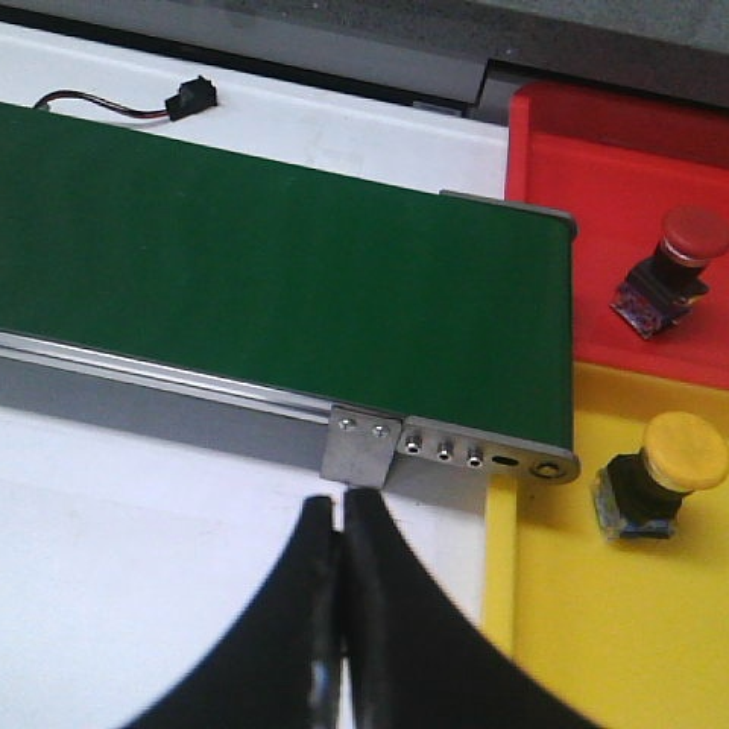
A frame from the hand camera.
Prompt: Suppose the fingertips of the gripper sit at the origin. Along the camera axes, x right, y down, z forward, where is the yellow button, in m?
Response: 0.150, 0.014, 0.213

